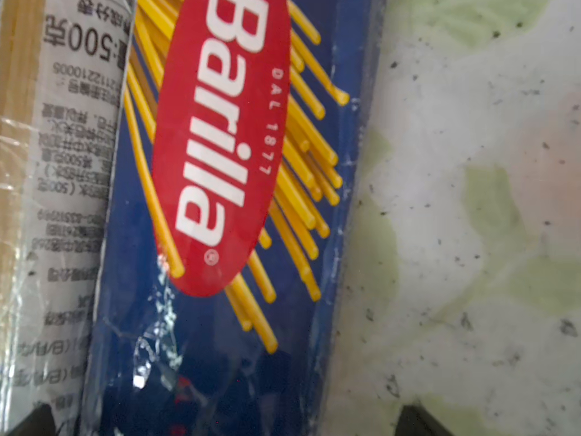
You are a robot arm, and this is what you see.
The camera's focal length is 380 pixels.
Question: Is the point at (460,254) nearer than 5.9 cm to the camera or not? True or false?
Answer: False.

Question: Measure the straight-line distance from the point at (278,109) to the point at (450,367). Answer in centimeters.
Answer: Approx. 9.6 cm.

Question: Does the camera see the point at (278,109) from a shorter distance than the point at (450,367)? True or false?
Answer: True.

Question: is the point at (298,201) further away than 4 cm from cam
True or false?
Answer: True.

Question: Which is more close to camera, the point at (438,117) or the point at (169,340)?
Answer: The point at (169,340).

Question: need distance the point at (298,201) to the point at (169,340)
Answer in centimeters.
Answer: Approx. 4.4 cm.

